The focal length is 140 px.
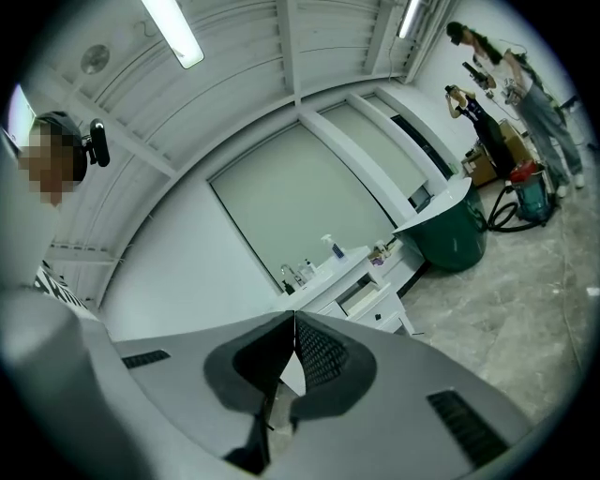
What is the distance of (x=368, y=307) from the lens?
623 millimetres

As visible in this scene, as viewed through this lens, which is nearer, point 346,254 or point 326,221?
point 346,254

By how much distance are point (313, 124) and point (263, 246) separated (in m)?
1.76

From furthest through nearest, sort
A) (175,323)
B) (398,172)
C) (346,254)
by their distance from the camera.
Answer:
(398,172) → (175,323) → (346,254)

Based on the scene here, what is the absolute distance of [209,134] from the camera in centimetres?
138.1

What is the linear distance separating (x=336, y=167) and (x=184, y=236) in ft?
6.80

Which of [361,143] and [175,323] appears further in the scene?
[361,143]

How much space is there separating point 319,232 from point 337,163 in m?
0.97

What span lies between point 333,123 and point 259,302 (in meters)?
2.61

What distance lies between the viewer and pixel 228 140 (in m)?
1.58

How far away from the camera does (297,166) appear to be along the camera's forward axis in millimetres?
1684

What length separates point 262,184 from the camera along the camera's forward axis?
65.62 inches

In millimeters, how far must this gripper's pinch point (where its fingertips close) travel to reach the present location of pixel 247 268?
1360

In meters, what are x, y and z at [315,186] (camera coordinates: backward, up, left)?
(-1.646, 0.685, -0.222)

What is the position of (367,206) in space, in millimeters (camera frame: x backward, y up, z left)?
(-1605, 438, -854)

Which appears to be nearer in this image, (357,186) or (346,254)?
(346,254)

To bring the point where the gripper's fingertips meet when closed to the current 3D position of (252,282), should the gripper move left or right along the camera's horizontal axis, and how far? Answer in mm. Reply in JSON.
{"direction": "left", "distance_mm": 432}

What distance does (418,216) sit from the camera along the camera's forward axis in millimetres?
1291

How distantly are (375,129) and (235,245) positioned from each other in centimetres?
261.0

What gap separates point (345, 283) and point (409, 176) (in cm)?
191.3

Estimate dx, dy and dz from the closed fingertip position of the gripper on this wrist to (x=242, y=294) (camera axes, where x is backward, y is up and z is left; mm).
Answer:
(-1219, -473, 542)

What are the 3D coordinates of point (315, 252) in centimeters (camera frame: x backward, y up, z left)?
(-155.8, -11.4, -20.3)

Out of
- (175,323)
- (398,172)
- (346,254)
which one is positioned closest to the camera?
(346,254)

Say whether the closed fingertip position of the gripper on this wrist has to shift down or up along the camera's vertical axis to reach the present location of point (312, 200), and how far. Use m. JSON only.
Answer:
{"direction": "up", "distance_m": 0.552}

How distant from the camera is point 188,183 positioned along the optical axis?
1.52 m

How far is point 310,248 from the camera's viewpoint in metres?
1.56

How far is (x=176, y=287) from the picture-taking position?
4.474ft
